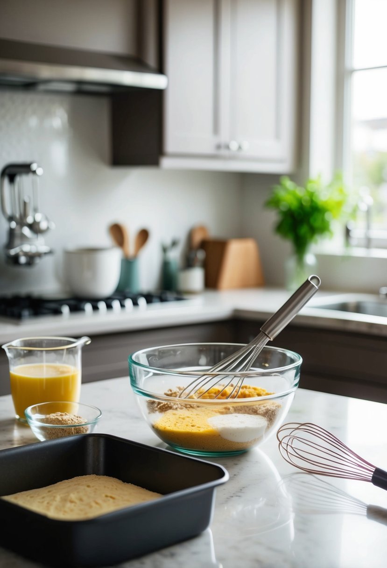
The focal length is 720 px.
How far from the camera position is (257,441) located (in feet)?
3.47

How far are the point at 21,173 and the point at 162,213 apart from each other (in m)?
0.90

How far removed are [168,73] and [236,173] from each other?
1.01 m

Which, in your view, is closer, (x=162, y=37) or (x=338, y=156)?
(x=162, y=37)

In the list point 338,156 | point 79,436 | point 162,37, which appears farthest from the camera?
point 338,156

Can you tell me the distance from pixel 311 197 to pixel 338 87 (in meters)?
0.72

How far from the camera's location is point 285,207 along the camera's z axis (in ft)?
10.1

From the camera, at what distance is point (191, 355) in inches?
50.7

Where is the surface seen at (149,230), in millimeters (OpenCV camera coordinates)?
(-198, -239, 3234)

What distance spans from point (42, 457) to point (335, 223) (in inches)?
104

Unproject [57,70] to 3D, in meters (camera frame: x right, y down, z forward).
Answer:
(-0.45, -0.70, 2.37)

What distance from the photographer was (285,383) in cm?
112

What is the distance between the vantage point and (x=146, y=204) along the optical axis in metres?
3.28

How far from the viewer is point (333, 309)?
9.83ft

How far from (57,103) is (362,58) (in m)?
1.44

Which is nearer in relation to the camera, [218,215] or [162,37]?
[162,37]

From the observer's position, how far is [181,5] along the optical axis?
278 cm

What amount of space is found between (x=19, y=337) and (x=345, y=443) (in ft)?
4.35

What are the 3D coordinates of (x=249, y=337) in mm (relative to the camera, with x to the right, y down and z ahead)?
(218, 207, 2797)

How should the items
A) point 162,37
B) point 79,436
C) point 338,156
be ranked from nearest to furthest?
point 79,436
point 162,37
point 338,156

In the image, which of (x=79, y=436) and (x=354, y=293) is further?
(x=354, y=293)

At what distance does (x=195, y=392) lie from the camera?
1.10 metres

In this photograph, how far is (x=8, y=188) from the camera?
9.13 ft
